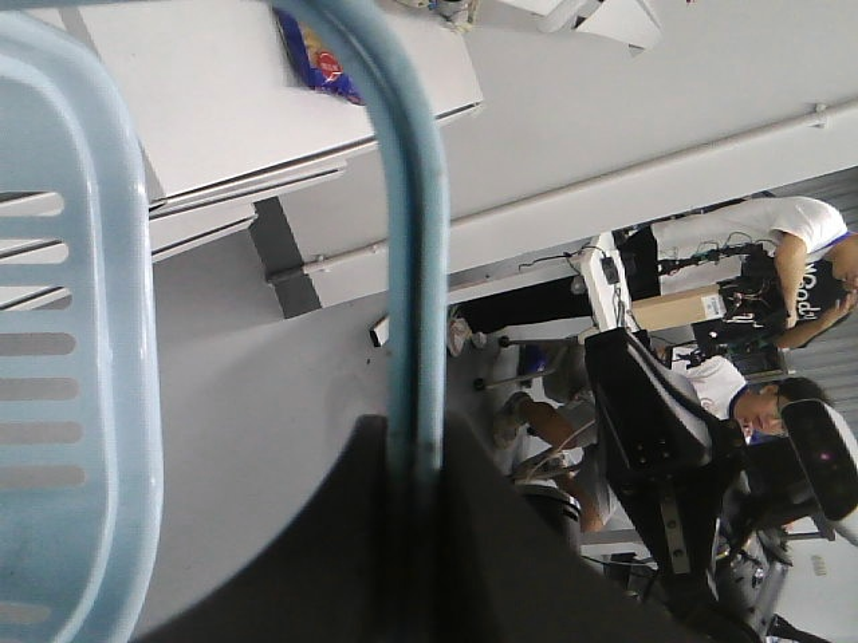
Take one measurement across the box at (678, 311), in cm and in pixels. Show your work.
True size ≈ 10.5 cm
Opposite edges: (675, 294), (681, 325)
Apparent size = √((681 − 675)² + (325 − 294)²) = 32 px
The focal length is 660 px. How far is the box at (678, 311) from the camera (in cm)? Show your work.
Depth = focal length × true size ÷ apparent size = 660 × 10.5 ÷ 32 = 216.6 cm
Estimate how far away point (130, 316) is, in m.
0.252
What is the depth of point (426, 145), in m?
0.101
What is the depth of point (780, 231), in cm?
198.8
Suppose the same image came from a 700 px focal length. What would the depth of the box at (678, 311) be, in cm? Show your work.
Depth = focal length × true size ÷ apparent size = 700 × 10.5 ÷ 32 = 229.7 cm
